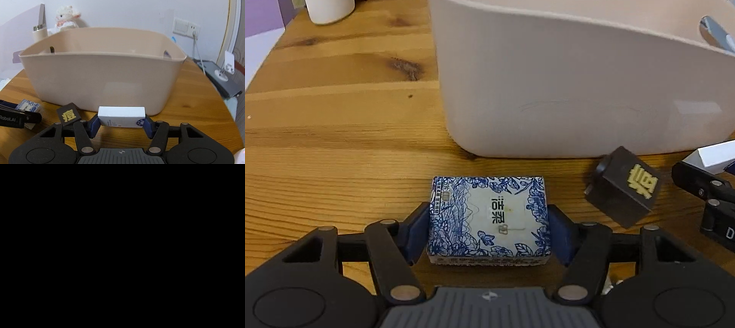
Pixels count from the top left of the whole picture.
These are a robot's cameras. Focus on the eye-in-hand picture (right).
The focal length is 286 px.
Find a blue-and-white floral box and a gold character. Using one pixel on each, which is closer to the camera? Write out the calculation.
Blue-and-white floral box: at (489, 220), depth: about 13.2 cm
Gold character: at (643, 181), depth: about 16.1 cm
Depths: 13.2 < 16.1
Answer: blue-and-white floral box
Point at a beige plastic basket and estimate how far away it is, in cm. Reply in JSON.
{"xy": [565, 74], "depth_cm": 12.3}
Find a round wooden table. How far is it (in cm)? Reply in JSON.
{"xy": [317, 120], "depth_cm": 20.4}
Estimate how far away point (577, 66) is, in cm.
11.8
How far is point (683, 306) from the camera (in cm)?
4.6
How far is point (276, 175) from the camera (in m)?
0.170
